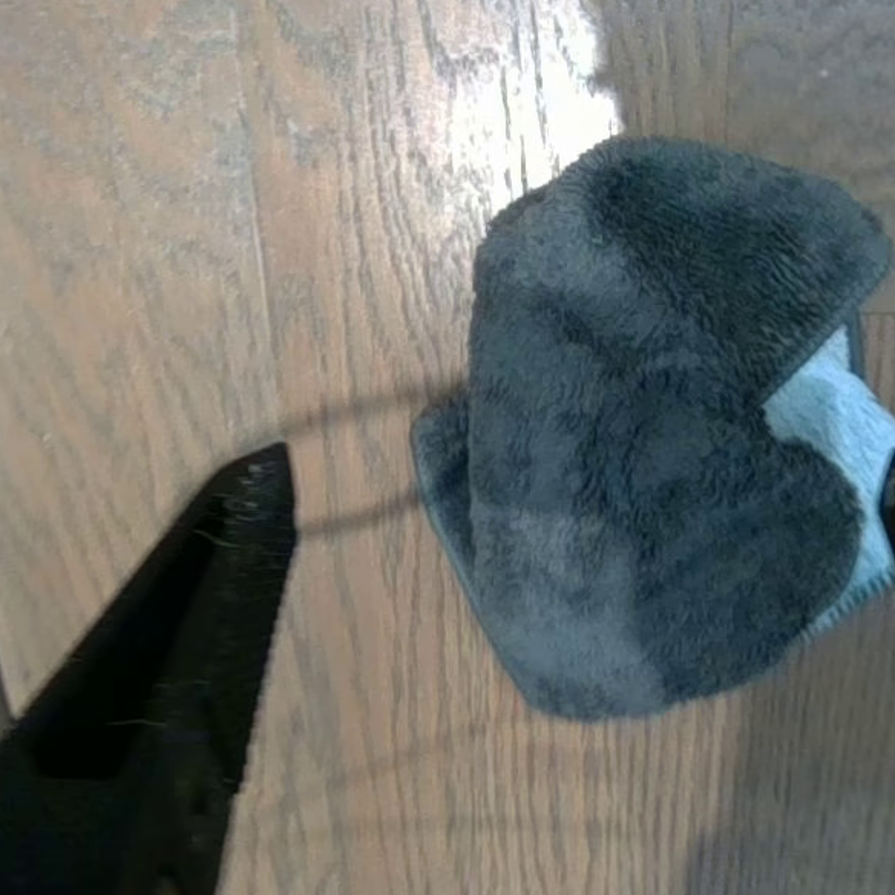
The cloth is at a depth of 24.3 centimeters.
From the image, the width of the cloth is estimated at 12.8 centimeters.
